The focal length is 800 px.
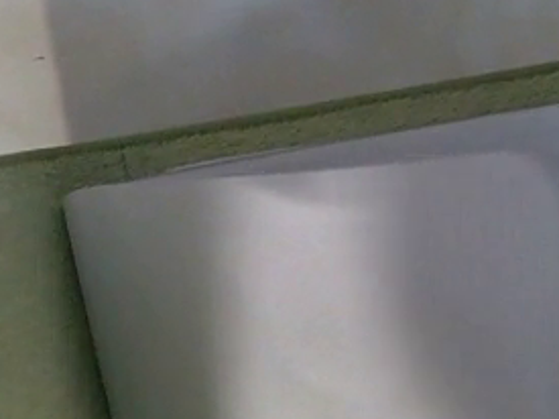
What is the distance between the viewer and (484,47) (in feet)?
0.401

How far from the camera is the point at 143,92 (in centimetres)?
10.9

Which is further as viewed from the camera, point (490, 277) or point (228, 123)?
point (228, 123)

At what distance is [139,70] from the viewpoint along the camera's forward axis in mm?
109

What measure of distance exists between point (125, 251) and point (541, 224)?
4.7 centimetres

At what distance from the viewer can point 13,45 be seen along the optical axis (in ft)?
0.342

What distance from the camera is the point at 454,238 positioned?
0.088 m

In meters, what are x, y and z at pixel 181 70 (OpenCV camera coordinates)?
(-0.013, -0.019, 0.110)

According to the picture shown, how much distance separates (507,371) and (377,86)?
0.158ft

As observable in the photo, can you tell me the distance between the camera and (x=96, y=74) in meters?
0.107

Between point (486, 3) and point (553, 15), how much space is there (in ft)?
0.039

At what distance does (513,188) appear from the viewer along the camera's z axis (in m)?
0.086

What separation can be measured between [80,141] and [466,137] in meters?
0.051

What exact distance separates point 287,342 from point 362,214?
1.7cm

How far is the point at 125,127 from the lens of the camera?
10.8cm

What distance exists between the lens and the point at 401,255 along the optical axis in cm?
8.8

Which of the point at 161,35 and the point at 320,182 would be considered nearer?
the point at 320,182

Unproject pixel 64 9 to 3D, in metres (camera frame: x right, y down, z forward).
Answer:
(-0.028, -0.026, 0.105)

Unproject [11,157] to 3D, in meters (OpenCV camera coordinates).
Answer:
(-0.035, -0.007, 0.104)

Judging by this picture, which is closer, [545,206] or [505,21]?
[545,206]

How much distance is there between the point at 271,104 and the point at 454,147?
0.034 m
